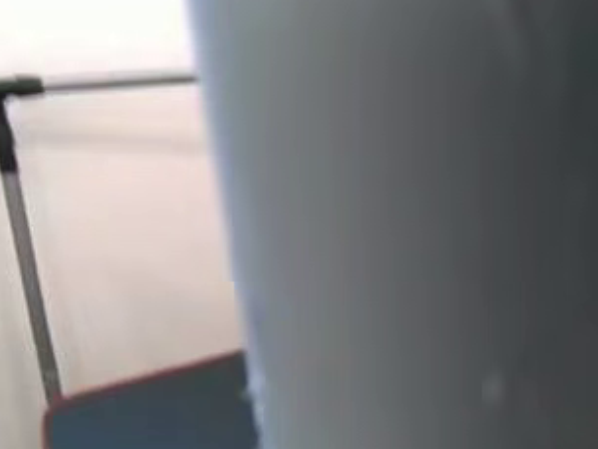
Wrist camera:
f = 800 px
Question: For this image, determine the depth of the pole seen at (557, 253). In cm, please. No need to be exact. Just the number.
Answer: 6

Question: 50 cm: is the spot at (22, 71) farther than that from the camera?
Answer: Yes.

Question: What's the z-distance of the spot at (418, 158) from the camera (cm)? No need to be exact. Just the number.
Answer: 7

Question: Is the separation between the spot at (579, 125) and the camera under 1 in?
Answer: No.

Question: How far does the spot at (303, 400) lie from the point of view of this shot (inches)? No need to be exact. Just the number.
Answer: 3

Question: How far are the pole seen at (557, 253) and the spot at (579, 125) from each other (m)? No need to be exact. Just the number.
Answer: 0.01

